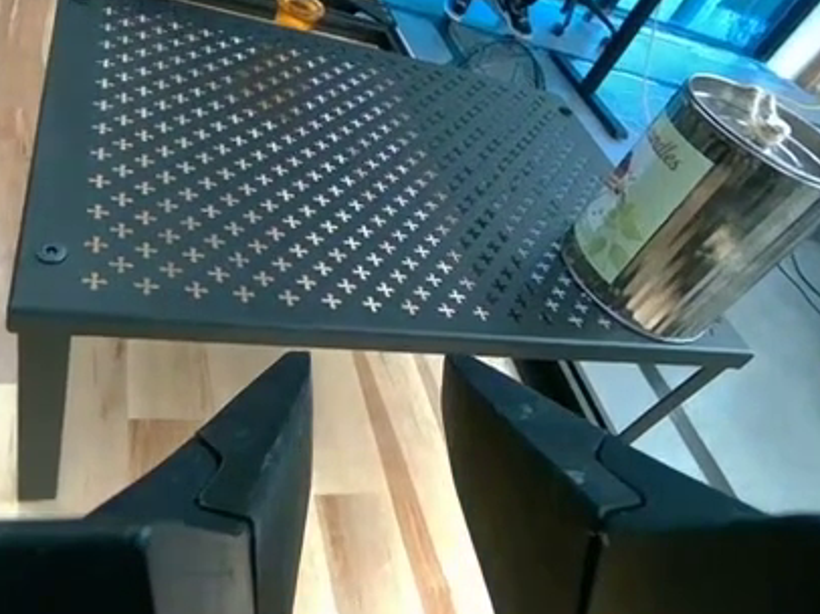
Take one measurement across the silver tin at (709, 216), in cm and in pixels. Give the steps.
Physical span ≈ 7.2 cm
Edges: (634, 152), (770, 269)
Span in the image = sqrt((770 - 634)^2 + (269 - 152)^2) = 179 px
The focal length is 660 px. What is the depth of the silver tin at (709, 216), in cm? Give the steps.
Distance = focal length * physical span / span in the image = 660 * 7.2 / 179 = 26.5 cm
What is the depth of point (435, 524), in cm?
34.6
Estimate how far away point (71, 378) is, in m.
0.33
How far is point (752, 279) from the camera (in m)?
0.27
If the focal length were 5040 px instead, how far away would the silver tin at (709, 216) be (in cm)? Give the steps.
Distance = focal length * physical span / span in the image = 5040 * 7.2 / 179 = 202.7 cm
